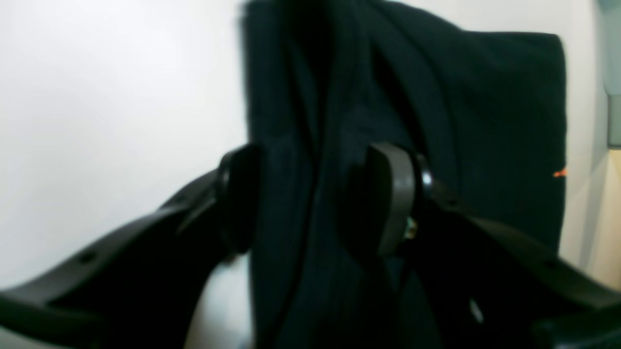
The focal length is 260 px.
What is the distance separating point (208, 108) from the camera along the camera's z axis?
10.7 cm

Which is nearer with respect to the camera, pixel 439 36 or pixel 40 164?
pixel 40 164

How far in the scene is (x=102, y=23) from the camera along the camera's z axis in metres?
0.091

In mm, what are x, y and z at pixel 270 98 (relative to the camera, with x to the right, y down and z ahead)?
(-19, -33, 111)

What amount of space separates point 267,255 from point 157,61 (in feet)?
0.281

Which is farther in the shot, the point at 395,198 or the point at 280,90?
the point at 280,90

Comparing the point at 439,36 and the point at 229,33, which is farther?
the point at 439,36

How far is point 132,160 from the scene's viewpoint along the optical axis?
94 millimetres

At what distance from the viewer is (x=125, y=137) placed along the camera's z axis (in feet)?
0.306

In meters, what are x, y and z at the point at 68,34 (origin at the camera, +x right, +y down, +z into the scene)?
(-0.083, -0.048, 0.087)

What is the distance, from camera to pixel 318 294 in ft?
0.371

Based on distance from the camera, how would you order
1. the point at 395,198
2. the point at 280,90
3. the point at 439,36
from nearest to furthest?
the point at 395,198, the point at 280,90, the point at 439,36

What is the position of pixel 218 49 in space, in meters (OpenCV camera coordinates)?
(-0.041, -0.053, 0.109)

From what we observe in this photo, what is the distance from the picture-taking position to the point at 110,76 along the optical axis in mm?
92

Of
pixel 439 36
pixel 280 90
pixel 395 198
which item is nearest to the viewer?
pixel 395 198

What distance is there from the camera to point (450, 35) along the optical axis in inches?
6.80

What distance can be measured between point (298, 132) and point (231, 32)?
0.158ft

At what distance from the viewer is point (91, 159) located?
0.290 feet

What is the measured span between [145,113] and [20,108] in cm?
3.4

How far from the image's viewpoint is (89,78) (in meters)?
0.089

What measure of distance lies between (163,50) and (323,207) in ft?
0.290

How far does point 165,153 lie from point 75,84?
0.114ft

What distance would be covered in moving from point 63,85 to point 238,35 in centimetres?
6.2
